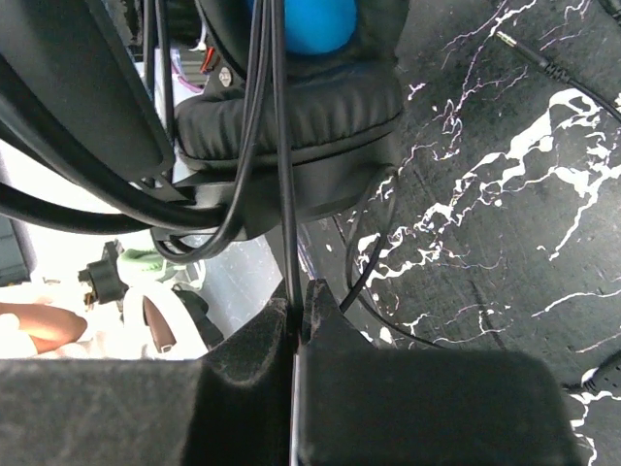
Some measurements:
the spot at pixel column 342, row 97 depth from viewpoint: 0.152 m
nearest to cam (the spot at pixel column 170, row 267|the spot at pixel column 480, row 101): the spot at pixel column 480, row 101
camera distance difference the spot at pixel column 115, row 297 vs the spot at pixel column 308, row 124: 0.909 m
